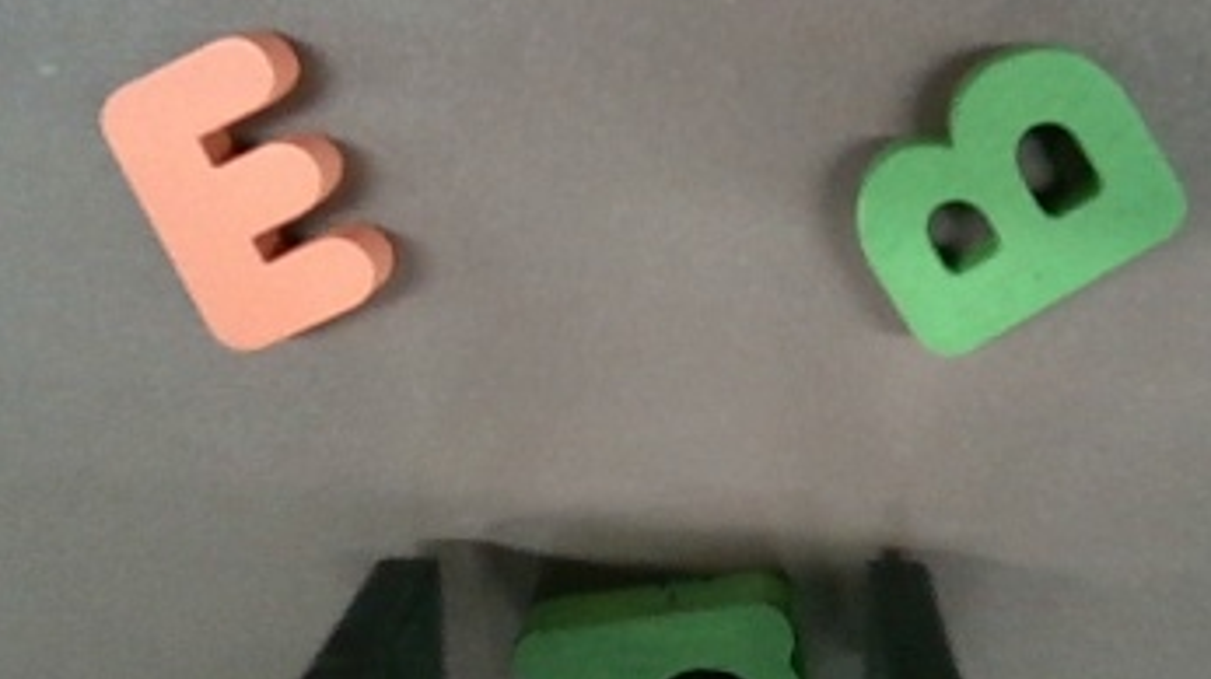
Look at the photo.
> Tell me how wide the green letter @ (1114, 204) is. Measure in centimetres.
Probably around 3 cm.
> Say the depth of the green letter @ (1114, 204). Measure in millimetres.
138 mm.
